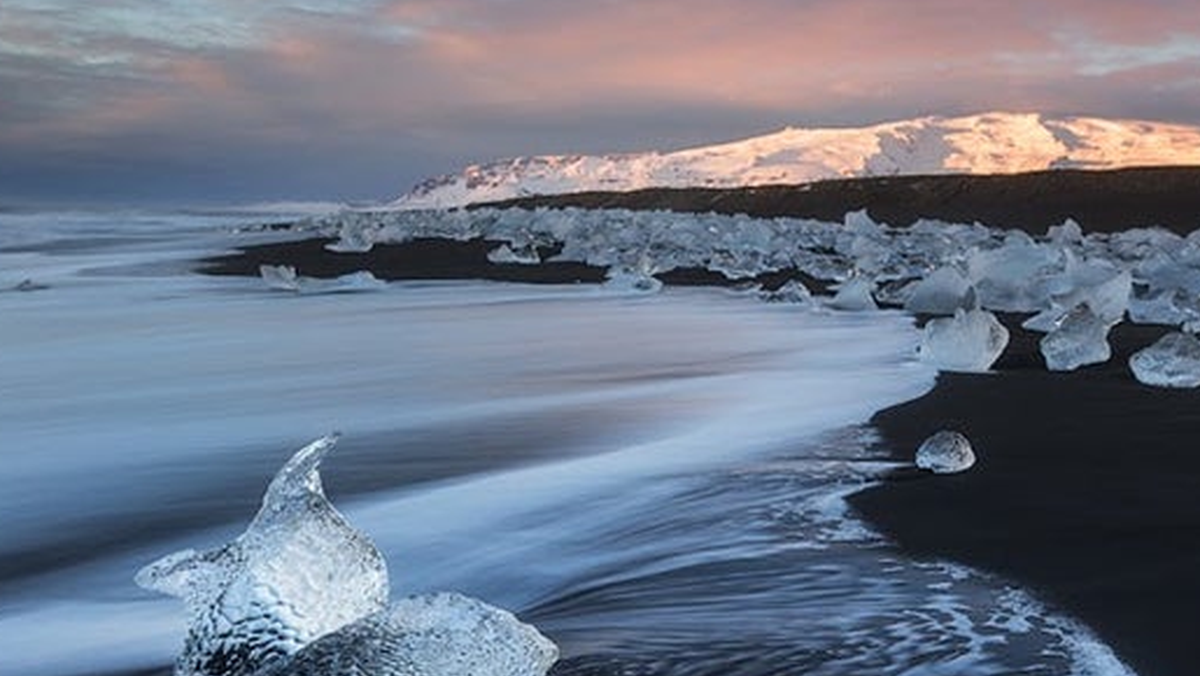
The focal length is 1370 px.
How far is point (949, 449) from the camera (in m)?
4.07
